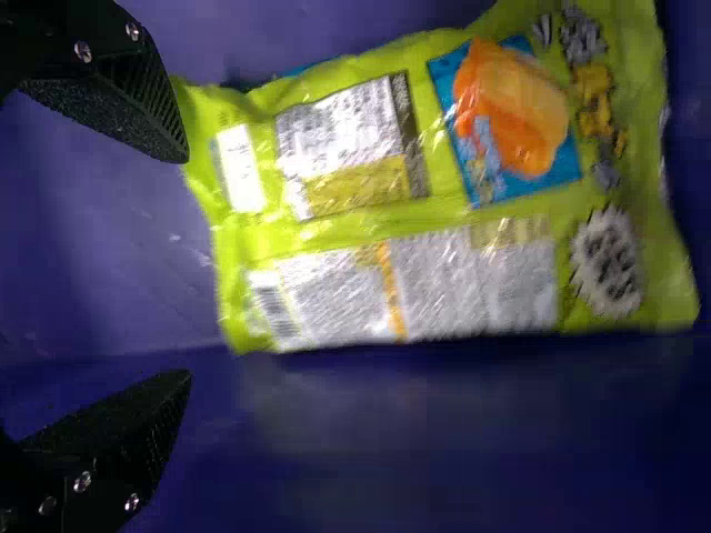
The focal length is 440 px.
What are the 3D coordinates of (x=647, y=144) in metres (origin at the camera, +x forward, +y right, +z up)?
(0.202, 0.133, 0.056)

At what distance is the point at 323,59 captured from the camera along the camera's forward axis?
0.231 m

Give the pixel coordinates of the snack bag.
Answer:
(446, 188)

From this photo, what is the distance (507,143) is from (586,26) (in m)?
0.060

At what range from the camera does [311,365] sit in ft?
0.796

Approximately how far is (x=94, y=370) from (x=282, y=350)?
14.3cm

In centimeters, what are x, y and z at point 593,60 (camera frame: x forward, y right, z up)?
(18.9, 10.2, 8.9)

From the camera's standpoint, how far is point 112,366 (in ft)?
0.975

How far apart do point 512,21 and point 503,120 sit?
0.043 m

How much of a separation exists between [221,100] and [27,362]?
0.273m

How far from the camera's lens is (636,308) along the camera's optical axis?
20.8 centimetres

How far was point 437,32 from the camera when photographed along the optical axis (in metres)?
0.191

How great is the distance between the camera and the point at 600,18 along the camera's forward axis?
0.187 m

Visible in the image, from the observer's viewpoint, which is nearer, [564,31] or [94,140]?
[564,31]

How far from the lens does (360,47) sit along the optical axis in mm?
225

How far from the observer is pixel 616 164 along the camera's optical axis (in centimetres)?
19.7
